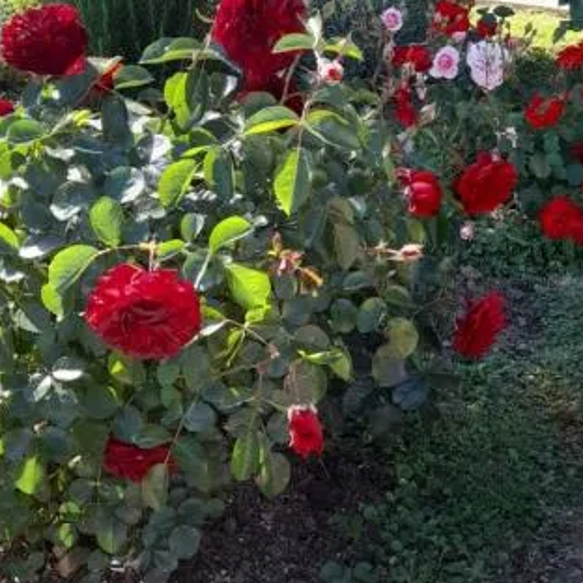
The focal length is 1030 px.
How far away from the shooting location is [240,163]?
158 cm

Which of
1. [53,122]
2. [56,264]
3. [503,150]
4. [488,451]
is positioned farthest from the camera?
[503,150]

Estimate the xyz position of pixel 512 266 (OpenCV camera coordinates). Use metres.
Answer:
(0.66, -0.07, 3.02)

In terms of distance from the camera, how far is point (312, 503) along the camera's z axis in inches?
75.5

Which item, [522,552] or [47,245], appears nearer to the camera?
[47,245]

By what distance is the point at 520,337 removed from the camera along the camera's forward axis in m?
2.59

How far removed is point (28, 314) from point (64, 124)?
0.99 ft

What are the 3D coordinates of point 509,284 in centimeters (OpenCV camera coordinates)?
(63, -2, 291)

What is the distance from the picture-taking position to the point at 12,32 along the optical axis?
1682 millimetres

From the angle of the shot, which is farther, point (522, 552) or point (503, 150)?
point (503, 150)

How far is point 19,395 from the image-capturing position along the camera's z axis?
1514 millimetres

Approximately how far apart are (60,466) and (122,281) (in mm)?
559

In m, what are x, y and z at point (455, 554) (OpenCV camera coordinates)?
(0.29, 0.46, 1.80)

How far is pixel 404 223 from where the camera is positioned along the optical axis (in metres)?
1.74

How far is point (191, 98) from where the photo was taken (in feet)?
5.56

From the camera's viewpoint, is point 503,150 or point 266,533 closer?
point 266,533

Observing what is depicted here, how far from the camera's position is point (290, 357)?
144cm

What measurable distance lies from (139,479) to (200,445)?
0.11 m

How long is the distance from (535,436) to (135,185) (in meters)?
1.05

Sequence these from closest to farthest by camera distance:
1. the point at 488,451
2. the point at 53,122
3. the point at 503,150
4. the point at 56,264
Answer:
the point at 56,264 < the point at 53,122 < the point at 488,451 < the point at 503,150

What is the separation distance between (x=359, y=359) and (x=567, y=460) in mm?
544

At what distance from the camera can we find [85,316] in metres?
1.40

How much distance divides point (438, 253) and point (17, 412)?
3.35 feet
